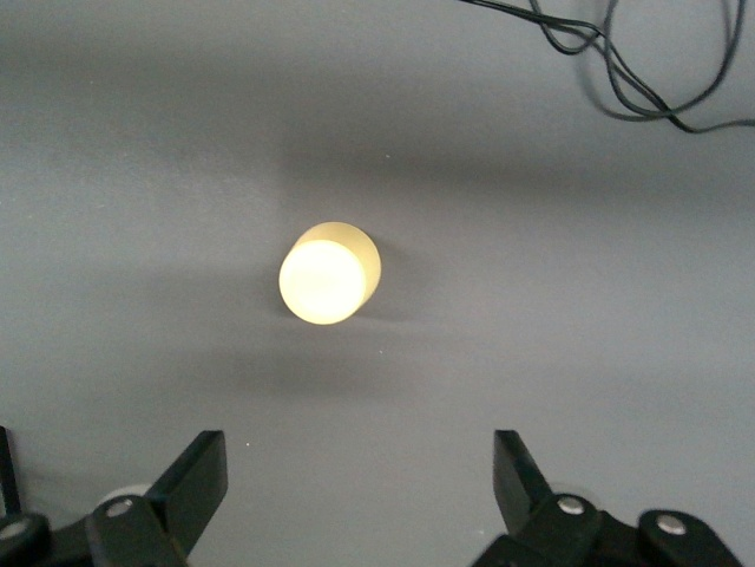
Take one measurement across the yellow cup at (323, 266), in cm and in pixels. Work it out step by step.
True size ≈ 6.2 cm
Opposite edges: (297, 240), (361, 305)
Size in pixels = √((361 − 297)² + (305 − 240)²) = 91 px
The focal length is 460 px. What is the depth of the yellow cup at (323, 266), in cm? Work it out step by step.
Depth = focal length × true size ÷ size in pixels = 460 × 6.2 ÷ 91 = 31.3 cm
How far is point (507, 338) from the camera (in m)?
0.400
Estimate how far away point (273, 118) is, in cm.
37.0
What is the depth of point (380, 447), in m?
0.417
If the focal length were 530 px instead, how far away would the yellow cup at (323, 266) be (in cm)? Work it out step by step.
Depth = focal length × true size ÷ size in pixels = 530 × 6.2 ÷ 91 = 36.1 cm
